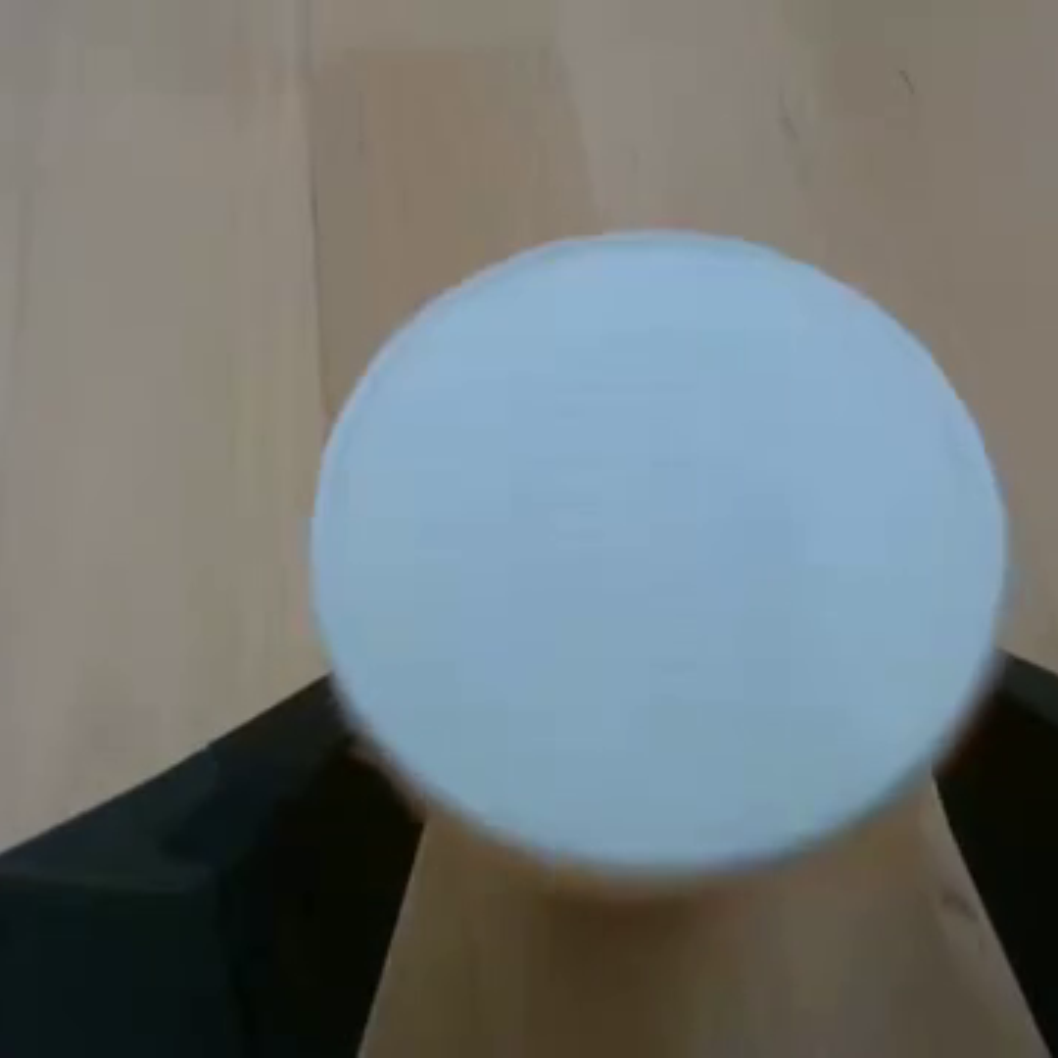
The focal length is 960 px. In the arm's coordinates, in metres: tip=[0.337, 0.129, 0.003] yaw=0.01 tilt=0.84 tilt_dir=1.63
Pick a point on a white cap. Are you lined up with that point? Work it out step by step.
White cap: pixel (665, 527)
Going straight down, the gripper lands at: (694, 690)
Gap right in the picture ~ -0.003 m
Gap up in the picture ~ -0.004 m
Picture right, in the arm's axes = (cos(yaw), sin(yaw)) = (cos(0.01), sin(0.01)) = (1.000, 0.010)
Picture up, in the arm's axes = (-sin(yaw), cos(yaw)) = (-0.010, 1.000)
Move = gap right * picture right + gap up * picture up = -0.003 * (1.000, 0.010) + (-0.004) * (-0.010, 1.000) = (-0.003, -0.004) m
Goal = tip + move = (0.337, 0.129) + (-0.003, -0.004) = (0.334, 0.125) m
Distance to move = sqrt((-0.003)**2 + (-0.004)**2) = 0.005 m
Lined up (within 0.02 m)? 0.005 < 0.02, so yes
